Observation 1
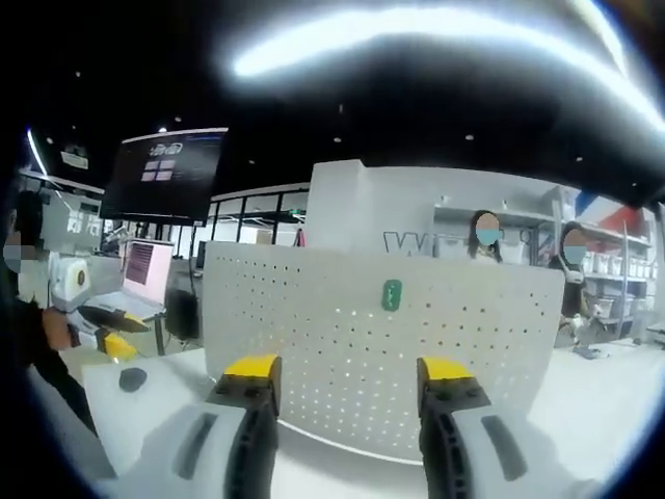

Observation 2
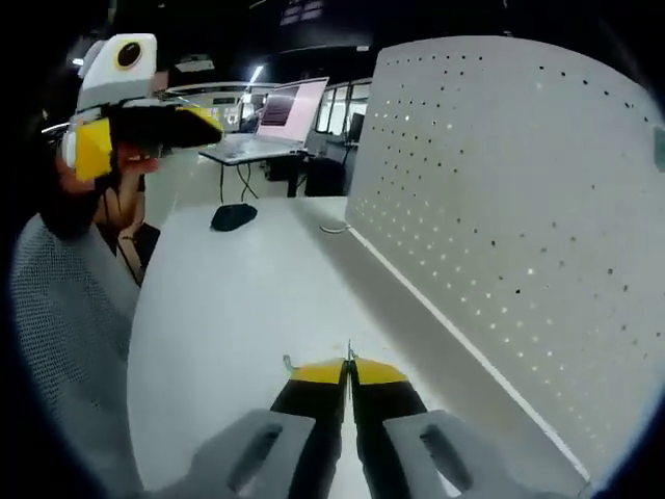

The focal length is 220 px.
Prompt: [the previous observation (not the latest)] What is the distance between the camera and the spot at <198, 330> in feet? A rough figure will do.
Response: 6 feet

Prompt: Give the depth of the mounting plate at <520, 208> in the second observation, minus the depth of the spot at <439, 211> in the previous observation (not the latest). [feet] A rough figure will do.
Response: -6 feet

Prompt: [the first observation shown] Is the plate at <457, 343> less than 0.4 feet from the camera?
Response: no

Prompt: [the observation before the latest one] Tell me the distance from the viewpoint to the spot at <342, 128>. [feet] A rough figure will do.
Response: 8 feet

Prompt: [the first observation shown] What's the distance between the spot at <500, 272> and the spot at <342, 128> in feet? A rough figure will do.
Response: 9 feet

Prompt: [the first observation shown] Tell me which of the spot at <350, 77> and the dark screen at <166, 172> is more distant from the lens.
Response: the spot at <350, 77>

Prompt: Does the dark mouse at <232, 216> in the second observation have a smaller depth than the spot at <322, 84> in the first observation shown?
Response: yes

